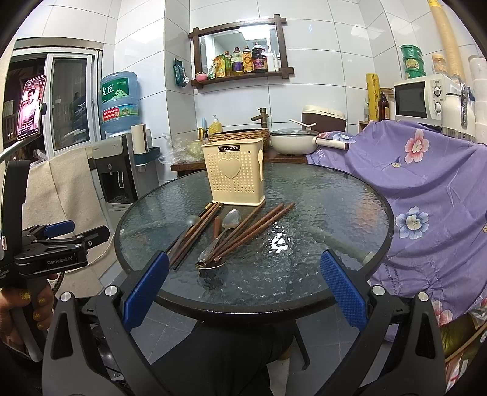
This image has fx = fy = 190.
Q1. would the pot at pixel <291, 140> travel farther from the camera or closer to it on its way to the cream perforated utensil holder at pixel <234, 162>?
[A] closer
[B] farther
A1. [A]

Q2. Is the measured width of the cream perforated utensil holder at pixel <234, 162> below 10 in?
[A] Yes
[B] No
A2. [A]

